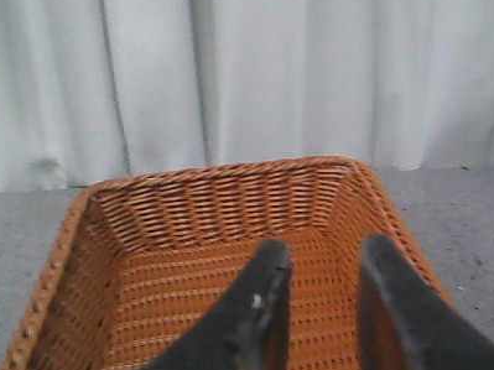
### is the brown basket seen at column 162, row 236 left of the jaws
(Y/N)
Y.

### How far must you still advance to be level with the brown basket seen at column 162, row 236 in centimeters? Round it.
Approximately 36 cm.

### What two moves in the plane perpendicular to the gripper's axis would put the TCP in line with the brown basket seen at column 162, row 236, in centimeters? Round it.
Left 13 cm / down 19 cm.

